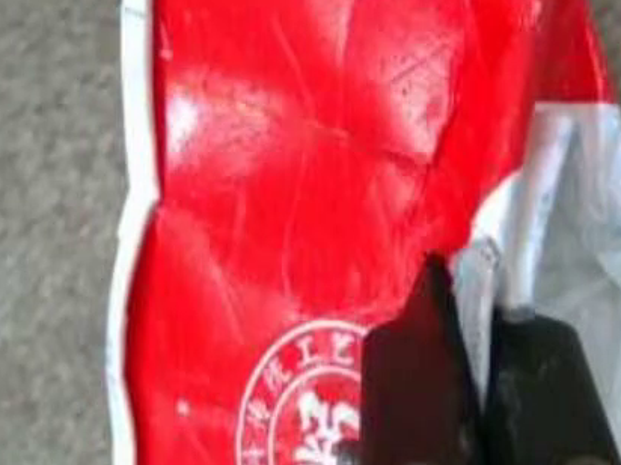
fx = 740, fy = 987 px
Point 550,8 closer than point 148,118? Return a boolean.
True

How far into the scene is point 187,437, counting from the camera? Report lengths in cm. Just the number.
15.6

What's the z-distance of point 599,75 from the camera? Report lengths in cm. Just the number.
11.6

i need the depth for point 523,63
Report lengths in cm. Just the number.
11.5

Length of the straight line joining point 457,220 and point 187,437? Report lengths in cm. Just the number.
6.8

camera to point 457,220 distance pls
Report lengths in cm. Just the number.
12.7

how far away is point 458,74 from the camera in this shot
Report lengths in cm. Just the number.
12.5

